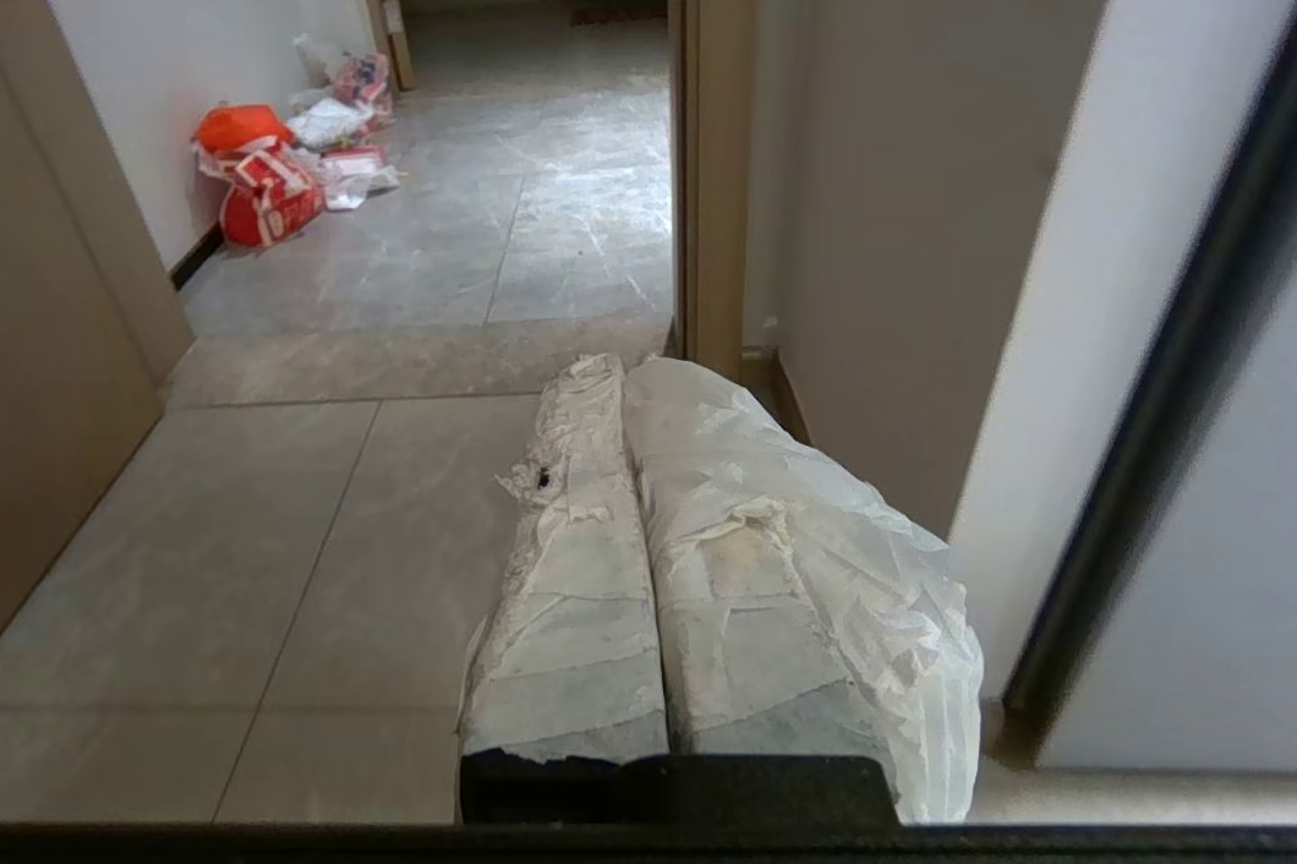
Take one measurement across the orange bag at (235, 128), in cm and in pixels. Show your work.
Physical span: about 20.2 cm
Edges: (195, 132), (284, 125)
Span in pixels = sqrt((284 - 195)^2 + (132 - 125)^2) = 89 px
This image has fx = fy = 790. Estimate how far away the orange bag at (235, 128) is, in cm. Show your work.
Distance from the camera = focal length * physical span / span in pixels = 790 * 20.2 / 89 = 179.3 cm
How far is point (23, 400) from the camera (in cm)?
109.2
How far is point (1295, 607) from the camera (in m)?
0.593
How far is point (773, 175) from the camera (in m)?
1.102
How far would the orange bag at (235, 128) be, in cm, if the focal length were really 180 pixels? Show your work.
Distance from the camera = focal length * physical span / span in pixels = 180 * 20.2 / 89 = 40.9 cm
